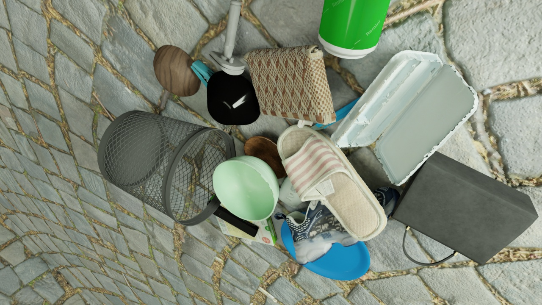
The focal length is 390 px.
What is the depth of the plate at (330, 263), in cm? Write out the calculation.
Edges: (281, 239), (369, 263)
True span across the line of sight ≈ 21.9 cm
Span in pixels = sqrt((369 - 281)^2 + (263 - 239)^2) = 91 px
Depth = focal length * true span / span in pixels = 390 * 21.9 / 91 = 93.9 cm
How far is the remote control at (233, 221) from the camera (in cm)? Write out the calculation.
Edges: (216, 209), (257, 232)
True span across the line of sight ≈ 12.2 cm
Span in pixels = sqrt((257 - 216)^2 + (232 - 209)^2) = 47 px
Depth = focal length * true span / span in pixels = 390 * 12.2 / 47 = 101.2 cm
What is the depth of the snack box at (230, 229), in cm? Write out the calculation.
Edges: (221, 230), (275, 231)
True span across the line of sight ≈ 14.4 cm
Span in pixels = sqrt((275 - 221)^2 + (231 - 230)^2) = 54 px
Depth = focal length * true span / span in pixels = 390 * 14.4 / 54 = 104.0 cm
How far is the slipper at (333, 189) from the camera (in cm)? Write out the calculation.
Edges: (287, 128), (368, 240)
True span across the line of sight ≈ 25.8 cm
Span in pixels = sqrt((368 - 287)^2 + (240 - 128)^2) = 138 px
Depth = focal length * true span / span in pixels = 390 * 25.8 / 138 = 72.9 cm
